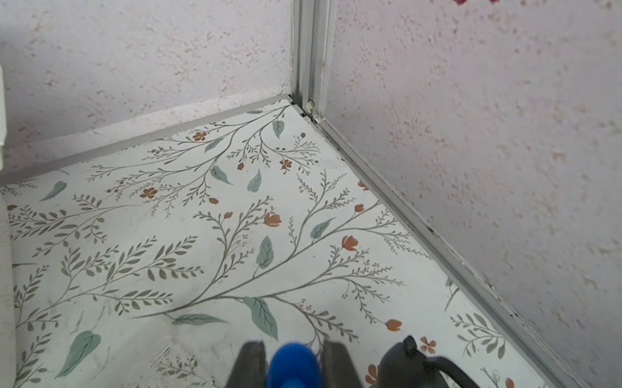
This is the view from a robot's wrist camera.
Operator: What distance is pixel (157, 32) from the camera at?
Robot: Roughly 16.0 inches from the viewpoint.
Operator: How far is pixel (24, 28) from where the picture was taken?
Robot: The depth is 13.4 inches.
Operator: Estimate the distance that separates pixel (68, 151) and pixel (298, 211).
Robot: 11.0 inches or so.
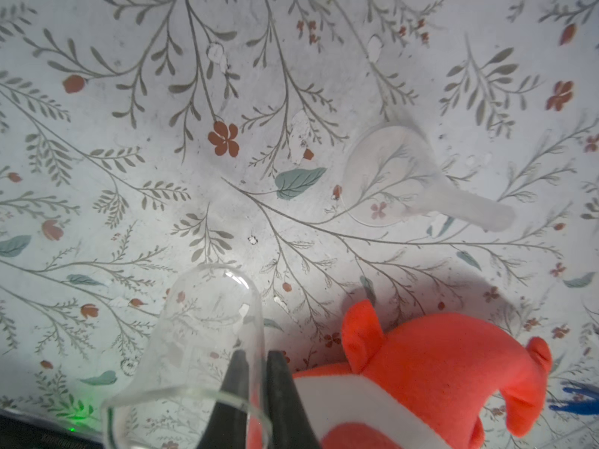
Operator: What distance is pixel (72, 61) from the camera at?
Robot: Roughly 4.3 inches from the viewpoint.
Operator: How far is pixel (496, 202) from where the picture was taken?
Robot: The depth is 7.9 inches.
Operator: Estimate the distance that separates pixel (544, 81) and pixel (363, 84).
Robot: 4.4 inches or so.
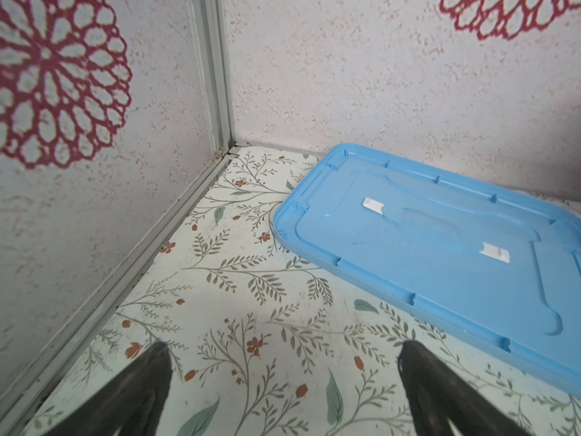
Operator: What distance is pixel (429, 399) from the camera at?
Robot: Roughly 3.2 inches from the viewpoint.
Operator: How far is pixel (68, 88) from where the picture was taken?
Robot: The depth is 8.6 inches.
Operator: Estimate the distance that separates pixel (158, 82) and pixel (68, 88).
Robot: 4.6 inches or so.
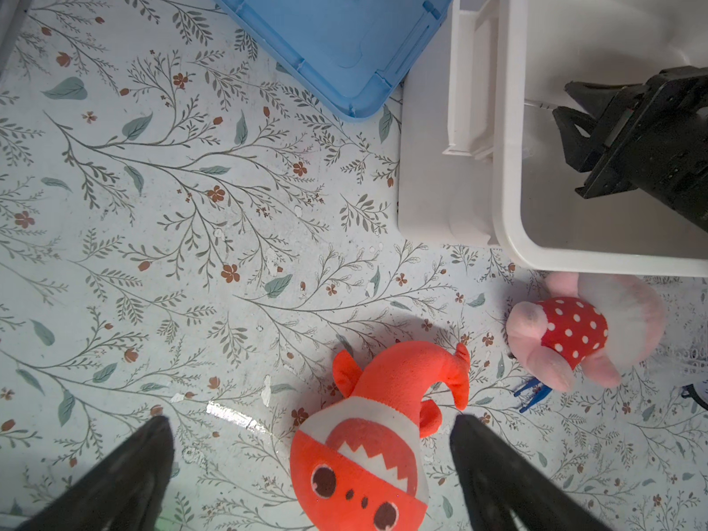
Operator: What distance is pixel (66, 189) from the camera at?
Robot: Roughly 9.3 inches from the viewpoint.
Operator: How far is pixel (161, 72) from where the picture was taken?
Robot: The depth is 10.4 inches.
Operator: Estimate the distance that separates pixel (396, 470) and pixel (66, 189).
Robot: 14.7 inches or so.
